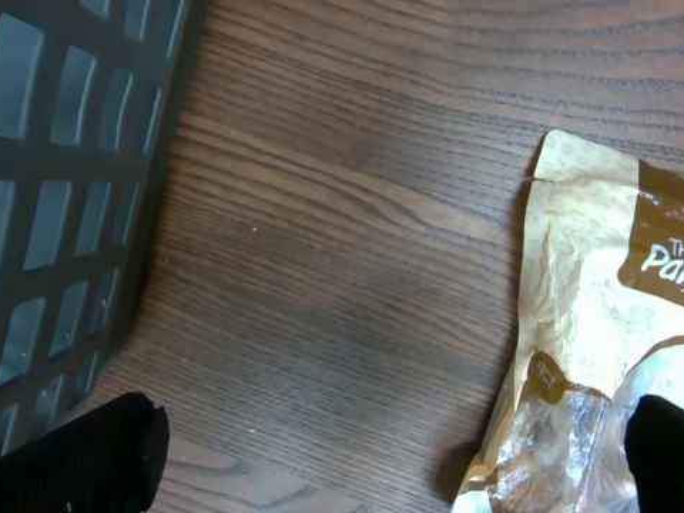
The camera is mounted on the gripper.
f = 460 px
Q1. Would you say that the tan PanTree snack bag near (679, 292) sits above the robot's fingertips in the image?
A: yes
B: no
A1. A

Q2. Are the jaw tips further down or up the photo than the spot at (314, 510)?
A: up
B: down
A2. A

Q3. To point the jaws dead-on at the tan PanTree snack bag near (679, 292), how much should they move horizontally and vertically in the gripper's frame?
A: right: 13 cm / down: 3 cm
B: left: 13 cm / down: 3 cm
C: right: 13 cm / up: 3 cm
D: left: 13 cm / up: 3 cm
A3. A

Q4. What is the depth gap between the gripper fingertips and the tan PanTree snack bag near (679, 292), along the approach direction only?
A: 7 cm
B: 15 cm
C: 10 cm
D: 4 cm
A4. C

